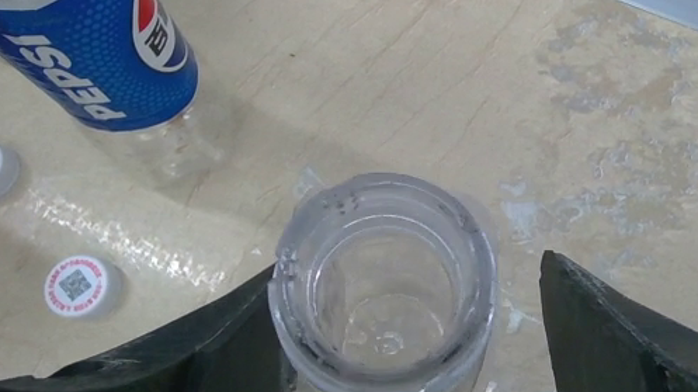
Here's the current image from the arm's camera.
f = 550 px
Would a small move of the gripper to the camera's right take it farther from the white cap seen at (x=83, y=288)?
yes

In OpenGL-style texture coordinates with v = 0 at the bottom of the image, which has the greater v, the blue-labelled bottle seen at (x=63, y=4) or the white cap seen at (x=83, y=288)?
the blue-labelled bottle

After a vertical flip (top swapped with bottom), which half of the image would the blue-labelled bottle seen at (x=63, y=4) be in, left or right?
left

